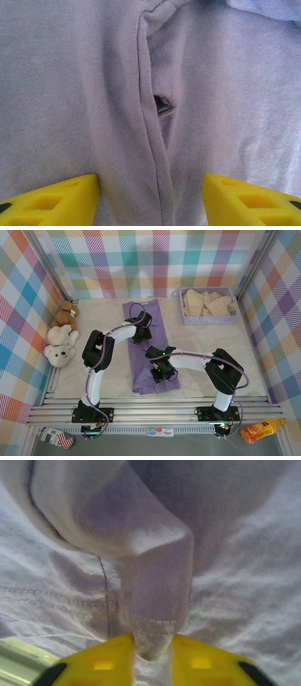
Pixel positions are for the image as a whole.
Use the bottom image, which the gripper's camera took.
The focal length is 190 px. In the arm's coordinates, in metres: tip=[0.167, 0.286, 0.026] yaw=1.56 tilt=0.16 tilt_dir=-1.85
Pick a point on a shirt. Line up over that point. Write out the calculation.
Shirt: pixel (244, 592)
Spot straight below the gripper: (151, 643)
Offset right in the image ≈ 0.043 m
Offset up in the image ≈ 0.025 m
Image right, in the arm's axes = (cos(yaw), sin(yaw)) = (cos(1.56), sin(1.56)) = (0.011, 1.000)
Image up, in the arm's axes = (-sin(yaw), cos(yaw)) = (-1.000, 0.011)
Move = offset right × image right + offset up × image up = 0.043 × (0.011, 1.000) + 0.025 × (-1.000, 0.011) = (-0.025, 0.043) m
Goal = tip + move = (0.167, 0.286) + (-0.025, 0.043) = (0.142, 0.329) m
Length of the move = √((-0.025)² + 0.043²) = 0.050 m
Already lined up (within 0.02 m)? 0.050 ≥ 0.02, so no
